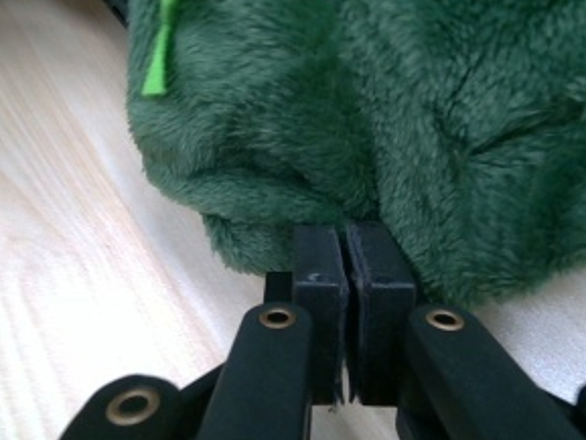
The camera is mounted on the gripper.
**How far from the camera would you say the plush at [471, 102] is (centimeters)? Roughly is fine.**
I'd estimate 9 centimeters.

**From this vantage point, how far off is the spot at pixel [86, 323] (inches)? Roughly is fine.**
Maybe 5 inches.

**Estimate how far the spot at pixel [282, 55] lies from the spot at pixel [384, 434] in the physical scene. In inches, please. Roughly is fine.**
My estimate is 3 inches.

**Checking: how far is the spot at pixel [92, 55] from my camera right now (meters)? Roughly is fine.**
Somewhere near 0.18 meters.

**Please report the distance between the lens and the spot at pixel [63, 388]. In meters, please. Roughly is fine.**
It's 0.12 meters away.

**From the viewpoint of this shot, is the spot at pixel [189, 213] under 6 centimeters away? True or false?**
false

